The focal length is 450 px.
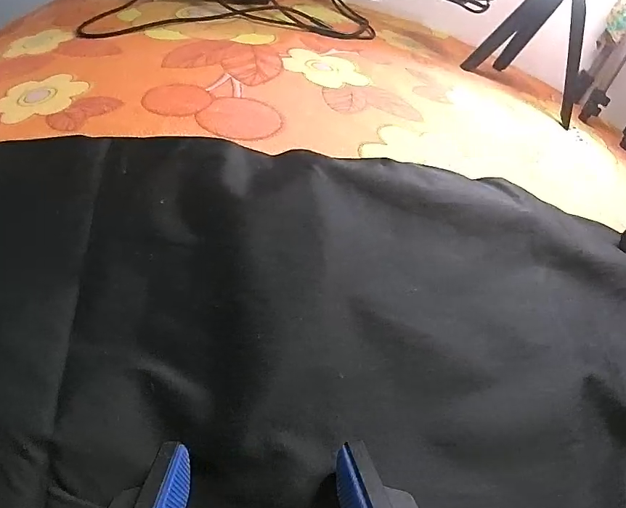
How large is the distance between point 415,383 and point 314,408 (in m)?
0.035

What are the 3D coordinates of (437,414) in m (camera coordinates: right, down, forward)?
(0.040, 0.048, 0.129)

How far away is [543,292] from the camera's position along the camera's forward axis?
7.15 inches

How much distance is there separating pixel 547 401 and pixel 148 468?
135mm

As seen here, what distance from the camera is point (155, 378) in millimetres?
117

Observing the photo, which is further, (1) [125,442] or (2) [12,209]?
(2) [12,209]

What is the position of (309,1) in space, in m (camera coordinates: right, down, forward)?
(0.005, -0.297, 0.463)

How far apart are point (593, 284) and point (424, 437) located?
0.138 m

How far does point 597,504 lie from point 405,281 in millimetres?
112

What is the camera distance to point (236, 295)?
0.455ft

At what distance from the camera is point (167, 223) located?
6.12 inches

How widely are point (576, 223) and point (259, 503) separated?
228 millimetres

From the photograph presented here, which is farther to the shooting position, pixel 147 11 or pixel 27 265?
pixel 147 11

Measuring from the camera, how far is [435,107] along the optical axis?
31.9 cm

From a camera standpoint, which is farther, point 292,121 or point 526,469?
point 292,121

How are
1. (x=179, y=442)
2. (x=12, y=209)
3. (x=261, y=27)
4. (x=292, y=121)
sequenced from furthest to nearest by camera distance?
(x=261, y=27)
(x=292, y=121)
(x=12, y=209)
(x=179, y=442)

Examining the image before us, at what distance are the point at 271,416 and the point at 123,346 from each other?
0.049 metres

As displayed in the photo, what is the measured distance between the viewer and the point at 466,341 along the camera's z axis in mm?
150

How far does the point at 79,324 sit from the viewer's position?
0.403 ft

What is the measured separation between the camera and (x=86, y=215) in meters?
0.153

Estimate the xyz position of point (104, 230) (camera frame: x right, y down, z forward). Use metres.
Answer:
(-0.074, -0.011, 0.150)

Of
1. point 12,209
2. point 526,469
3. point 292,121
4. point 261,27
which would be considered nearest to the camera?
point 526,469

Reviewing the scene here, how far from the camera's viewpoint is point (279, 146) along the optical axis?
0.741 feet
